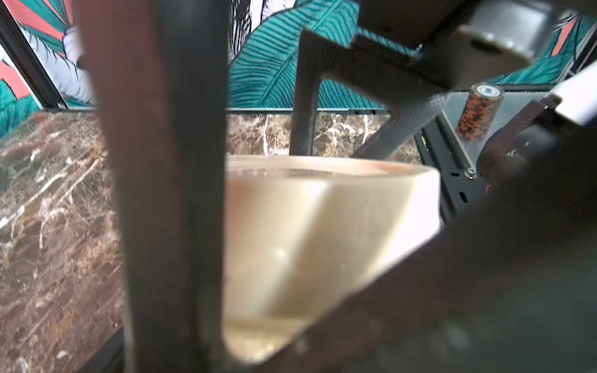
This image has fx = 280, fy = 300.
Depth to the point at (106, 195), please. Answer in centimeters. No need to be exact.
About 38 cm.
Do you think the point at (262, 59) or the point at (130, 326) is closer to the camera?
Should be the point at (130, 326).
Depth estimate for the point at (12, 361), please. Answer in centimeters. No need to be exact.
I'd say 26 cm.
